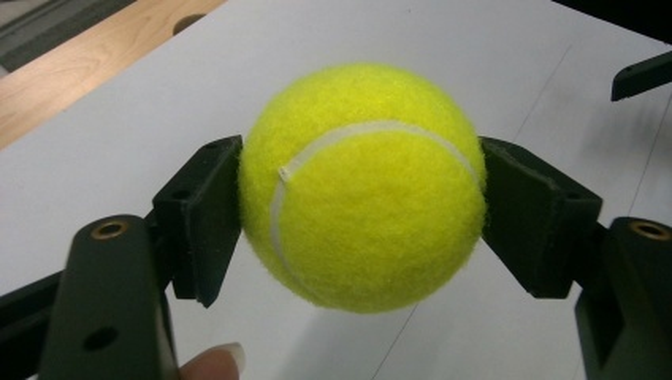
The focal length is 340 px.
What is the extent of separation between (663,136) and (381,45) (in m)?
0.251

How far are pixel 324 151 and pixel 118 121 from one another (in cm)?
25.4

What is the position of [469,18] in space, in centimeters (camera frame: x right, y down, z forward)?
(13.9, -17.6, 35.0)

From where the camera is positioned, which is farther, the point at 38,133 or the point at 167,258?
the point at 38,133

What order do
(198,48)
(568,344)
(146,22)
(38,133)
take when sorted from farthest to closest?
1. (146,22)
2. (198,48)
3. (38,133)
4. (568,344)

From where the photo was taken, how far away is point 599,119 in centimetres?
29.0

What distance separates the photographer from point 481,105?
29.2cm

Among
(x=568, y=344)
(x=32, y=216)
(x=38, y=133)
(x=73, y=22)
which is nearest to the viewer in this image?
(x=568, y=344)

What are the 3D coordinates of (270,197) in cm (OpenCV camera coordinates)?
(-1.6, 0.2, 8.6)

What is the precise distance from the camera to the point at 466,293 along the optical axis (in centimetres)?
21.2

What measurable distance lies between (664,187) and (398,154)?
29.7 centimetres

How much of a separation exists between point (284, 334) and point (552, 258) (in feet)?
0.511

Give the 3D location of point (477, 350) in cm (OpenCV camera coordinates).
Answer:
(8.3, 9.3, 19.7)

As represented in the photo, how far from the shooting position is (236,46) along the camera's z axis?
31.3 cm

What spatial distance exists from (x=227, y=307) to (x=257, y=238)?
12.9 cm

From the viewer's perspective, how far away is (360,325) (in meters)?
0.200

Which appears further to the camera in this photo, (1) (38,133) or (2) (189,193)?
(1) (38,133)

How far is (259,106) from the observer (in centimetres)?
27.9

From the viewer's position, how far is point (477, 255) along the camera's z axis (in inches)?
8.86

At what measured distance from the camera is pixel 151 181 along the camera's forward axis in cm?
24.1

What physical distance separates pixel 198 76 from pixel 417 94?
0.257m

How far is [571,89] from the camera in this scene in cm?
30.7

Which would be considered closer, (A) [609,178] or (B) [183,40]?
(A) [609,178]
